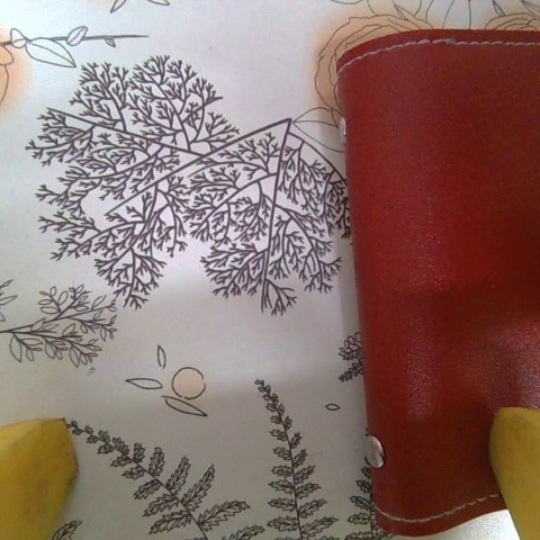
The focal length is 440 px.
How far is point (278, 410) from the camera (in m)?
0.100
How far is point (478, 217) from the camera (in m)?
0.092
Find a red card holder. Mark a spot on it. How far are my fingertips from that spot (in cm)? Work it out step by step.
Where the fingertips would meet: pixel (276, 431), depth ≈ 9.4 cm
Red card holder: pixel (485, 135), depth ≈ 9.3 cm
Forward = object depth - fingertip depth = 9.3 - 9.4 = -0.1 cm
Right of the fingertips ≈ 4.5 cm
Down from the fingertips ≈ -6.3 cm
Straight-line distance = sqrt(forward^2 + right^2 + down^2) = sqrt((-0.1)^2 + 4.5^2 + (-6.3)^2) = 7.7 cm
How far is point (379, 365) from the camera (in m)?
0.093
